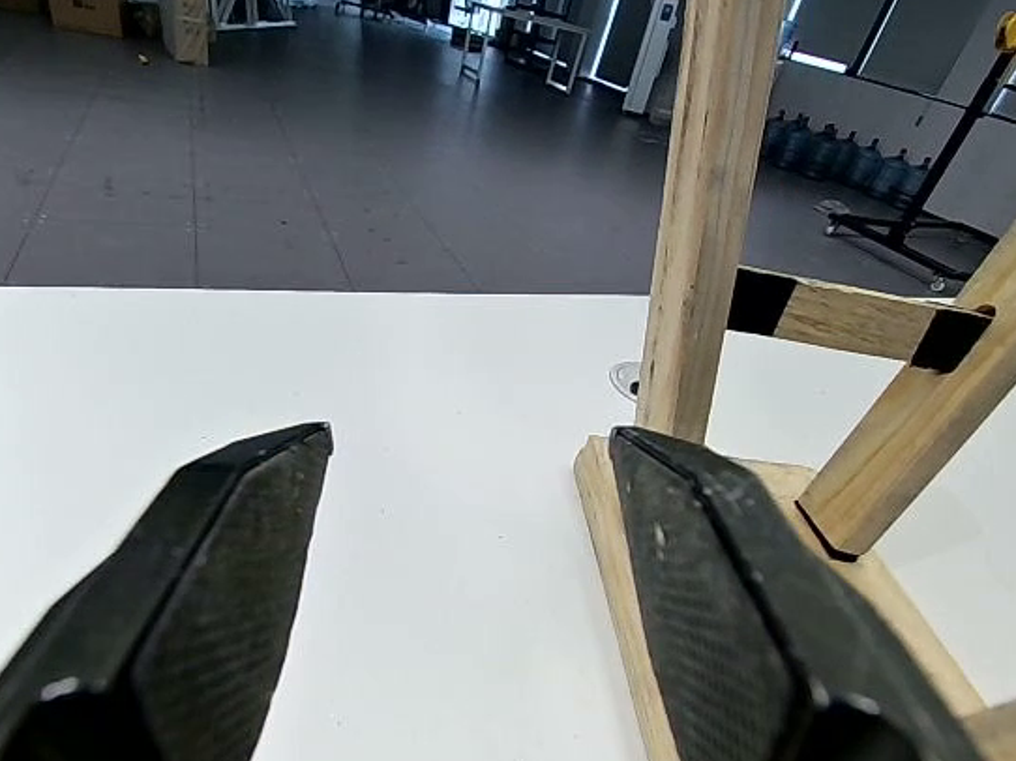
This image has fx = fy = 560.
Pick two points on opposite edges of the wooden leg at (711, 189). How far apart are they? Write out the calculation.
Real size ≈ 2.7 cm
Endpoints: (666, 182), (751, 196)
Size in pixels = sqrt((751 - 666)^2 + (196 - 182)^2) = 86 px
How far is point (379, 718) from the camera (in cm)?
19.3
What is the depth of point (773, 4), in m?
0.156
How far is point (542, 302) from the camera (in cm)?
47.9
